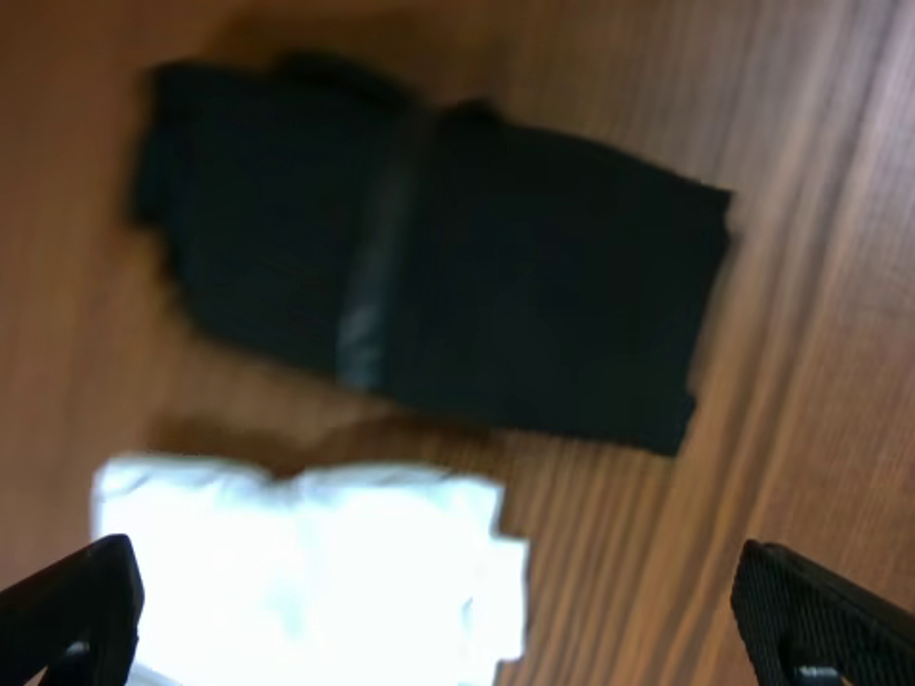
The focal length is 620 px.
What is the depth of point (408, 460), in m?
0.276
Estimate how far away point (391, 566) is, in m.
0.264
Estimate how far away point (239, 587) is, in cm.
26.0
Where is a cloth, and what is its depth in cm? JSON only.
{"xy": [443, 254], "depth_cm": 21.5}
